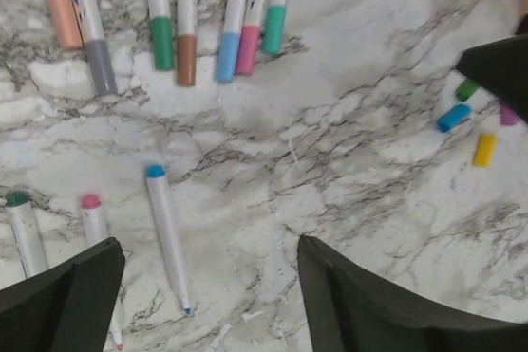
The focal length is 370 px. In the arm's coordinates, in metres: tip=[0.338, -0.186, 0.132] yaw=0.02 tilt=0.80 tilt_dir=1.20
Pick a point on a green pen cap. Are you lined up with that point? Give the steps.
Green pen cap: at (16, 198)
Going straight down, the gripper lands at: (156, 204)
Error right in the image ~ -0.082 m
Error up in the image ~ 0.009 m
Image right, in the arm's axes = (cos(yaw), sin(yaw)) = (cos(0.02), sin(0.02)) = (1.000, 0.020)
Image up, in the arm's axes = (-sin(yaw), cos(yaw)) = (-0.020, 1.000)
Move = error right * image right + error up * image up = -0.082 * (1.000, 0.020) + 0.009 * (-0.020, 1.000) = (-0.082, 0.007) m
Goal = tip + move = (0.338, -0.186) + (-0.082, 0.007) = (0.256, -0.179) m
Distance to move = sqrt((-0.082)**2 + 0.007**2) = 0.082 m
Lined up (within 0.02 m)? 0.082 >= 0.02, so no
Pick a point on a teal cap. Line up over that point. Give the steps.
Teal cap: at (275, 15)
Going straight down, the gripper lands at: (156, 204)
Error right in the image ~ 0.082 m
Error up in the image ~ 0.125 m
Image right, in the arm's axes = (cos(yaw), sin(yaw)) = (cos(0.02), sin(0.02)) = (1.000, 0.020)
Image up, in the arm's axes = (-sin(yaw), cos(yaw)) = (-0.020, 1.000)
Move = error right * image right + error up * image up = 0.082 * (1.000, 0.020) + 0.125 * (-0.020, 1.000) = (0.080, 0.127) m
Goal = tip + move = (0.338, -0.186) + (0.080, 0.127) = (0.418, -0.059) m
Distance to move = sqrt(0.080**2 + 0.127**2) = 0.150 m
Lined up already (within 0.02 m)? 0.150 >= 0.02, so no
